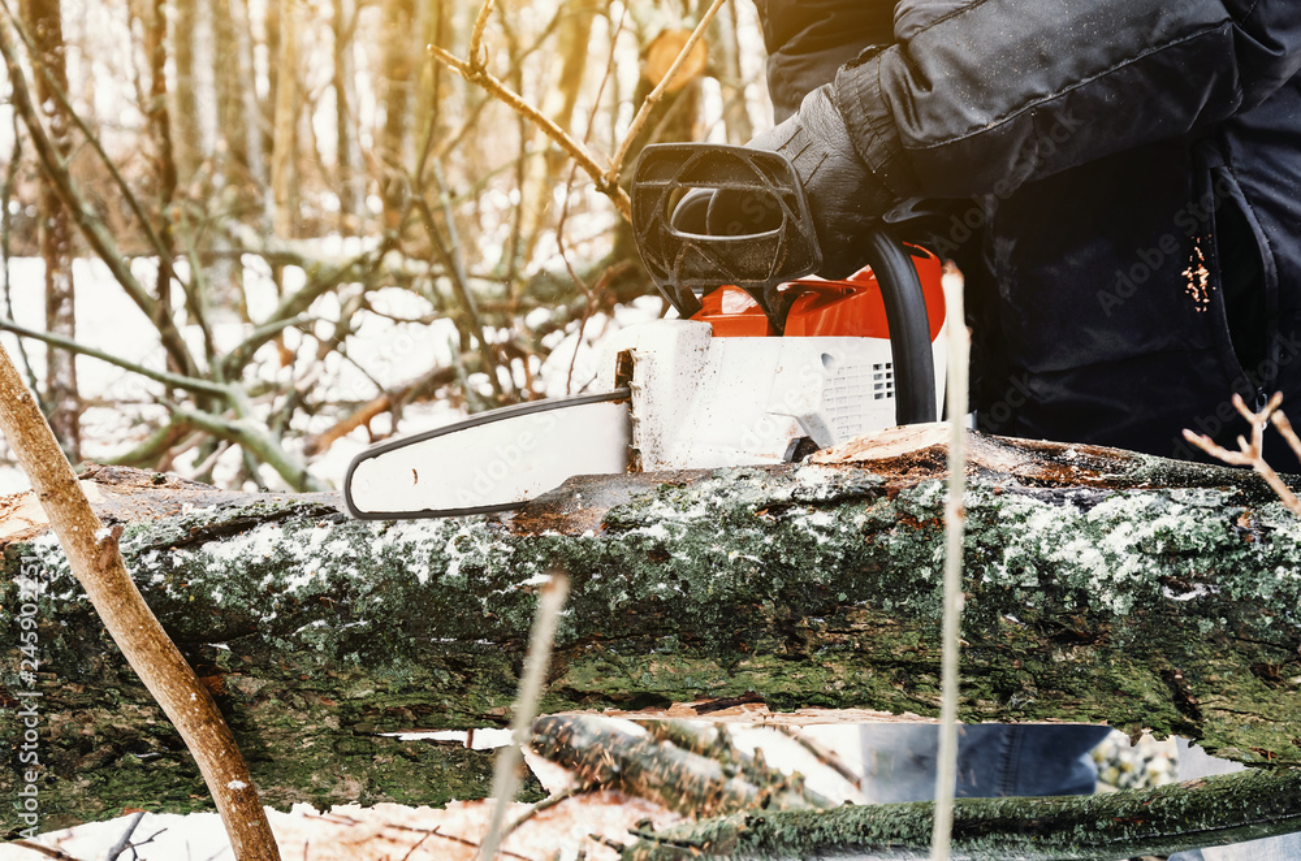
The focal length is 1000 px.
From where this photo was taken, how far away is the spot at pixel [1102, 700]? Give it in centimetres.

52.3

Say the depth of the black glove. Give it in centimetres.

70.3

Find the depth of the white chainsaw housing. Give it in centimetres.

70.5

